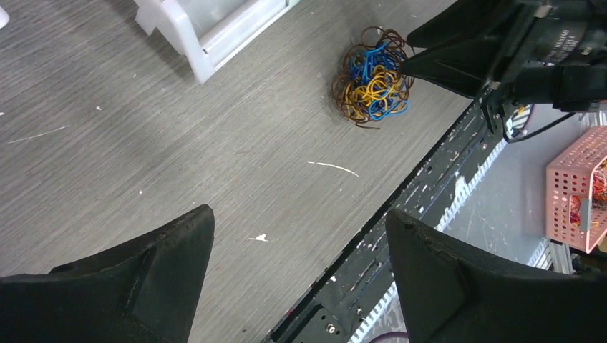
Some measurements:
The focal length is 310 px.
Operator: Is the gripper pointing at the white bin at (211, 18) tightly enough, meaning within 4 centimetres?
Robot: Nope
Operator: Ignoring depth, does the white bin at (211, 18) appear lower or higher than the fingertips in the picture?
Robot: Higher
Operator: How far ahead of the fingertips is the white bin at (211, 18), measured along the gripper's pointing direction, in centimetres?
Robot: Around 19.2 centimetres
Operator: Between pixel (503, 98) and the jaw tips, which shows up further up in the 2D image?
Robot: Pixel (503, 98)
